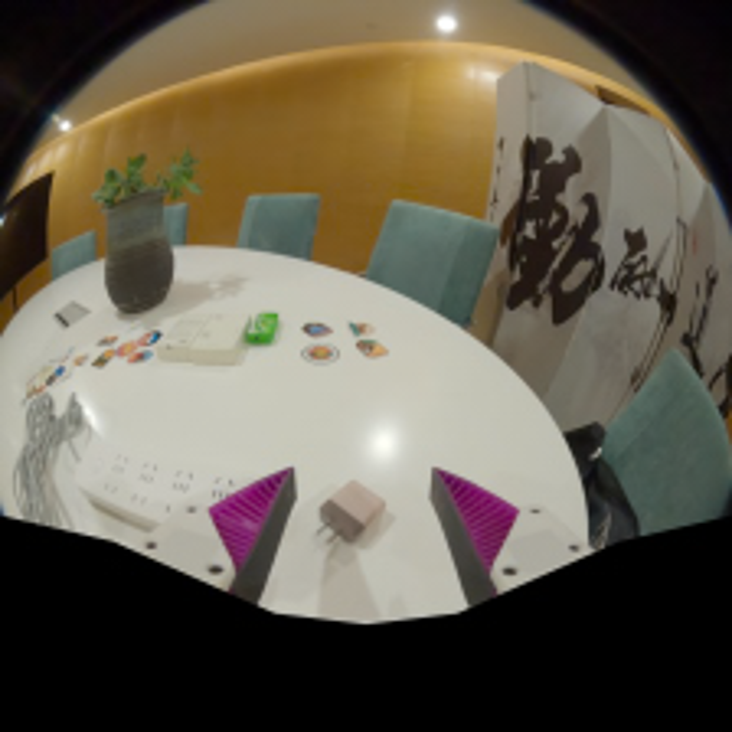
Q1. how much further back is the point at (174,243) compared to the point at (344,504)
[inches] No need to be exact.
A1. 42 in

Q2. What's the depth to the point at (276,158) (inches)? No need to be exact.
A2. 81 in

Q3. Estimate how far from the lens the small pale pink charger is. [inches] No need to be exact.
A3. 8 in

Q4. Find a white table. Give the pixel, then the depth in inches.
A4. (393,410), 14 in

